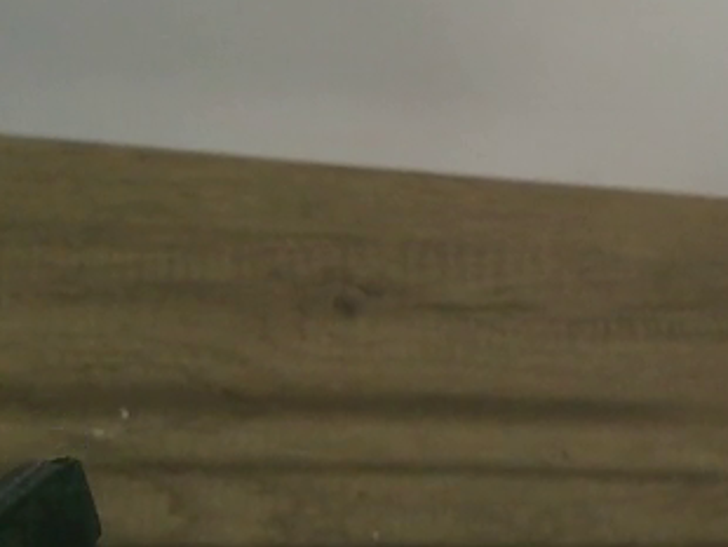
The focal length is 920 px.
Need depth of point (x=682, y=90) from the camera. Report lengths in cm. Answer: 48.3 centimetres
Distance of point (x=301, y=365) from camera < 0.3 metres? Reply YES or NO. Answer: NO
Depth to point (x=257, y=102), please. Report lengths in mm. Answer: 503 millimetres
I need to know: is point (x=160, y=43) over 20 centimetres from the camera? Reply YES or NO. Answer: YES
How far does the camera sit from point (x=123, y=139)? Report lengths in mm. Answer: 536 millimetres
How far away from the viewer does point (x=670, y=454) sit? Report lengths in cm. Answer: 47.8 centimetres
